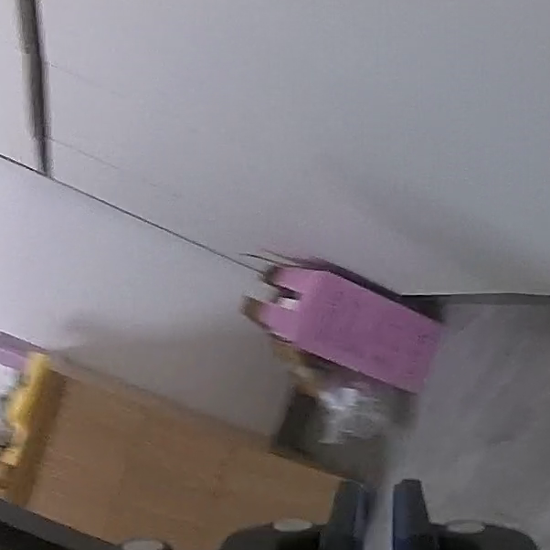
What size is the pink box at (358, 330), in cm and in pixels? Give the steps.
Actual size ~ 28.9 cm
Endpoints: (282, 294), (430, 365)
Apparent size = sqrt((430 - 282)**2 + (365 - 294)**2) = 164 px
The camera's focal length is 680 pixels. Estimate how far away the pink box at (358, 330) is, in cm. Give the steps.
Distance from the camera = focal length * actual size / apparent size = 680 * 28.9 / 164 = 119.8 cm
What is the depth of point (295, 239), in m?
1.064
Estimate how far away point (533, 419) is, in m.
0.929
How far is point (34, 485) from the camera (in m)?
0.921
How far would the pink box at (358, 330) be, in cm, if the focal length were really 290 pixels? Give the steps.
Distance from the camera = focal length * actual size / apparent size = 290 * 28.9 / 164 = 51.1 cm
